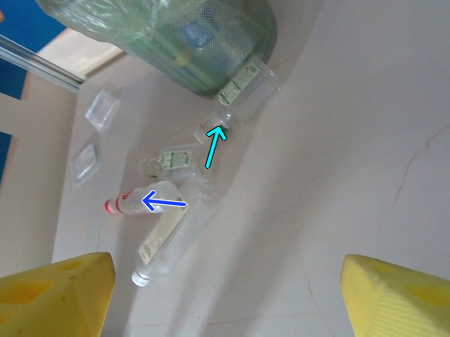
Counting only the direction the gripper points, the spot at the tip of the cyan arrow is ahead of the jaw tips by 370 mm.
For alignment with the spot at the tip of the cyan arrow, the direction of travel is left.
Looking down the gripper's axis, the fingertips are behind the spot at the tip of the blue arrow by 336 mm.
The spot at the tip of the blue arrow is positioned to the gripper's left.
